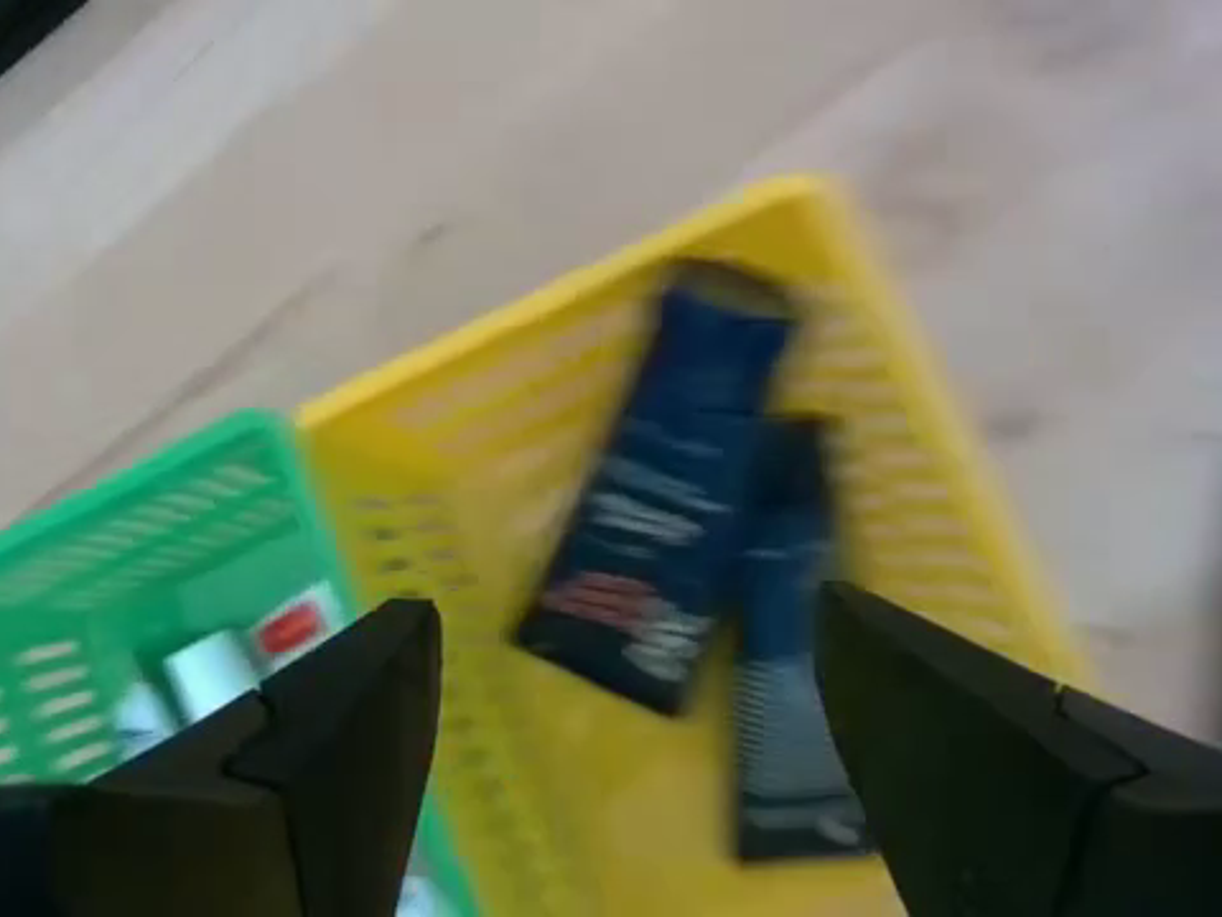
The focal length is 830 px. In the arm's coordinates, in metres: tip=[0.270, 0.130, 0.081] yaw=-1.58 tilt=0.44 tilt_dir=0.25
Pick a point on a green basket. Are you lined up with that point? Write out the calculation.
Green basket: pixel (57, 668)
Going straight down, the gripper lands at: (632, 583)
Offset right in the image ≈ -0.151 m
Offset up in the image ≈ -0.025 m
Image right, in the arm's axes = (cos(yaw), sin(yaw)) = (cos(-1.58), sin(-1.58)) = (-0.009, -1.000)
Image up, in the arm's axes = (-sin(yaw), cos(yaw)) = (1.000, -0.009)
Move = offset right × image right + offset up × image up = -0.151 × (-0.009, -1.000) + (-0.025) × (1.000, -0.009) = (-0.024, 0.151) m
Target = tip + move = (0.270, 0.130) + (-0.024, 0.151) = (0.246, 0.281) m
Length of the move = √((-0.024)² + 0.151²) = 0.153 m
Lined up (within 0.02 m)? 0.153 ≥ 0.02, so no
